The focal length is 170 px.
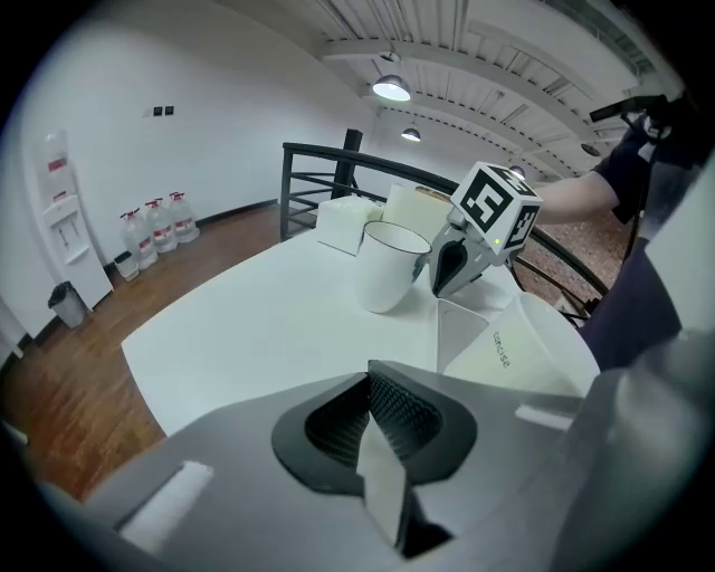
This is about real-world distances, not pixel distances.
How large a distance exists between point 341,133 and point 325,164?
0.894m

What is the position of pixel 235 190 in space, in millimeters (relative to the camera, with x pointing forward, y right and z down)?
(1511, -1428, -1050)

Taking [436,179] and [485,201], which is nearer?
[485,201]

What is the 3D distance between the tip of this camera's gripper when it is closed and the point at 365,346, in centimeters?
5.4

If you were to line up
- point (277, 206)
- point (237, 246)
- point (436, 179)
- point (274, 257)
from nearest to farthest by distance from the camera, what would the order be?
point (274, 257) → point (436, 179) → point (237, 246) → point (277, 206)

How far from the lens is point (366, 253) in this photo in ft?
0.548

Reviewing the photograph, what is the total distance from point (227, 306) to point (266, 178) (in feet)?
7.916

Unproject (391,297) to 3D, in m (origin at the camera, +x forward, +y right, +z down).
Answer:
(0.187, 0.034, 0.016)

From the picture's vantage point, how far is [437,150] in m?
2.896

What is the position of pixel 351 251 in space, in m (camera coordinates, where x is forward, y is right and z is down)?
(0.298, -0.018, -0.056)

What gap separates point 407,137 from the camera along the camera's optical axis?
9.550 ft

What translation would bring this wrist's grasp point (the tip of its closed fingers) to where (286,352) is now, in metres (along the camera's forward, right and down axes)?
(0.026, -0.074, 0.008)

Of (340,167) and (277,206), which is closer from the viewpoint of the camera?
(340,167)

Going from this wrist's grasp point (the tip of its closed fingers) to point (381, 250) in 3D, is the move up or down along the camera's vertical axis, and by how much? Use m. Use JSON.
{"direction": "up", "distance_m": 0.084}

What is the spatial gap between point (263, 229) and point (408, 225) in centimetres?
176.5

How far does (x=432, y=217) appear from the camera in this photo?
0.961ft

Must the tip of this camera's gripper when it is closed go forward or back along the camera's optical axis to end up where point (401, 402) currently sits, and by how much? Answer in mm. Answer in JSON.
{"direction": "back", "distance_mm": 42}

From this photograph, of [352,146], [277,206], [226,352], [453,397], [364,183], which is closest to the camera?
[453,397]

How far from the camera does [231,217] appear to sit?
163.7cm

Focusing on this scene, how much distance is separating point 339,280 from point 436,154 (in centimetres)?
420.0

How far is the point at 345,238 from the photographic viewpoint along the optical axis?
28.8 centimetres

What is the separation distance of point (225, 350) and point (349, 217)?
0.245 meters

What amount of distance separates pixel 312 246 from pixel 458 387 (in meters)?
0.281

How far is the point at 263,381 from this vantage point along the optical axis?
110mm

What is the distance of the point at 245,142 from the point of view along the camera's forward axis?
129.6 centimetres

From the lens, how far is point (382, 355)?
0.524 feet
